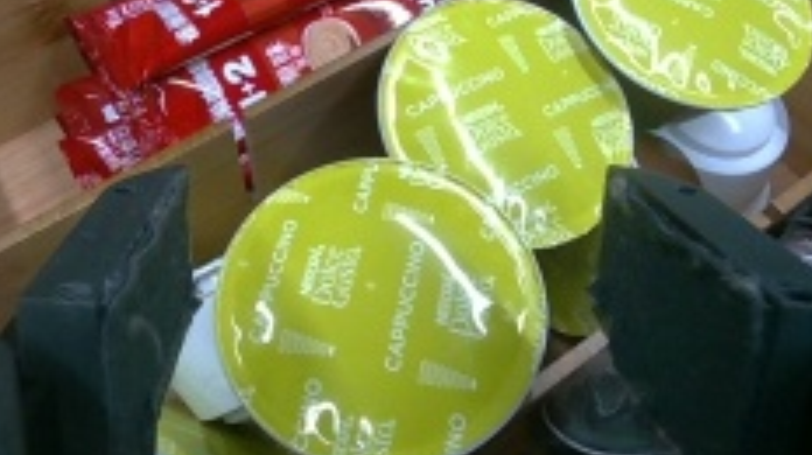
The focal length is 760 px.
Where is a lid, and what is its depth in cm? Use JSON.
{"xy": [383, 292], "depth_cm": 12.0}
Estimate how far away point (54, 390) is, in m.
0.068
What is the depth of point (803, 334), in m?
0.064
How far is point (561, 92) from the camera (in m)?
0.152
